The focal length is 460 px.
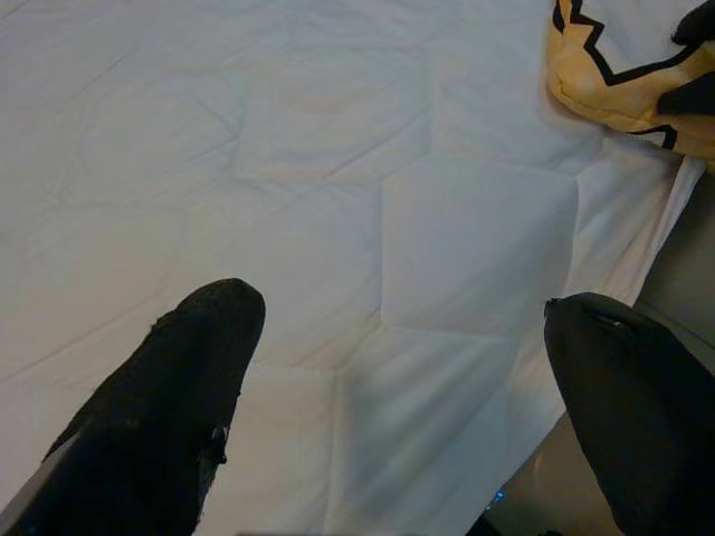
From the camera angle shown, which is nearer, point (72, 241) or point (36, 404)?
point (36, 404)

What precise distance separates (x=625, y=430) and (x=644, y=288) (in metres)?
0.250

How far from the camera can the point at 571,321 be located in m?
0.090

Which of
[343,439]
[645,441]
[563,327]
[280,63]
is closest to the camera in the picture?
[645,441]

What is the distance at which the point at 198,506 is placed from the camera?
72mm

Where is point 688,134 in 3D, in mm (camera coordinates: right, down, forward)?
(199, -85, 275)

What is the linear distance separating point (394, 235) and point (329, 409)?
0.101m

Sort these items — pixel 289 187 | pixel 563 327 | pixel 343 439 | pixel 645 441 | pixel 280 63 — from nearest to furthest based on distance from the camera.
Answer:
pixel 645 441 → pixel 563 327 → pixel 343 439 → pixel 289 187 → pixel 280 63

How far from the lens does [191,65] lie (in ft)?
1.080

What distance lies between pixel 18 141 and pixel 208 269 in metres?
0.193

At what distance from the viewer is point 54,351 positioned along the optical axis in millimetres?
252

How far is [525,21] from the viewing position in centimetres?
30.1

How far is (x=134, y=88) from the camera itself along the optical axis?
328 mm

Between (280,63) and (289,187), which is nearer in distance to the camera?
(289,187)

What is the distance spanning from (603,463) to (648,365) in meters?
0.018

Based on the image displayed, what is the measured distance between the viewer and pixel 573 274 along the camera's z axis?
290mm

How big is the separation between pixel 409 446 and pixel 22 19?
45.9 centimetres

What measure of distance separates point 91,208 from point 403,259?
0.659 feet

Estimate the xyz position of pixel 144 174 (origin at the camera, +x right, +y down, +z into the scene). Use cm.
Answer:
(-13.9, -6.4, 29.4)

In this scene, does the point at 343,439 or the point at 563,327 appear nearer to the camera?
the point at 563,327

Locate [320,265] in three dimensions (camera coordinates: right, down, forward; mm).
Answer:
(-22, -4, 254)

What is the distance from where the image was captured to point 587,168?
28.5 cm

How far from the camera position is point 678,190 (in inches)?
11.48
